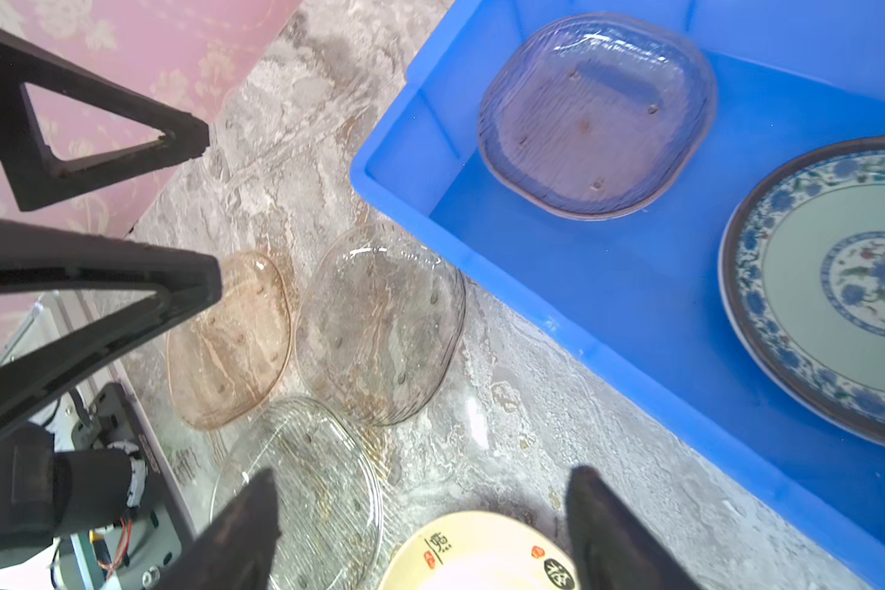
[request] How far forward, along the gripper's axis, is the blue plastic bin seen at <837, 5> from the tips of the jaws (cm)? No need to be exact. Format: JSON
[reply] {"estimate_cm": 20}
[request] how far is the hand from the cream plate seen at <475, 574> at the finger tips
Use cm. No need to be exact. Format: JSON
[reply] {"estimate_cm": 22}
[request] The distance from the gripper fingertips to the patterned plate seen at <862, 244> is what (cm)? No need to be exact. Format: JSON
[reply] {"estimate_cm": 28}
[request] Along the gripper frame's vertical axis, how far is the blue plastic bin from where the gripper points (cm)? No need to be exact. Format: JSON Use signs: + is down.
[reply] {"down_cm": -10}
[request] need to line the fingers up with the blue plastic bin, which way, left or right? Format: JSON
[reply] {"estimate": "right"}
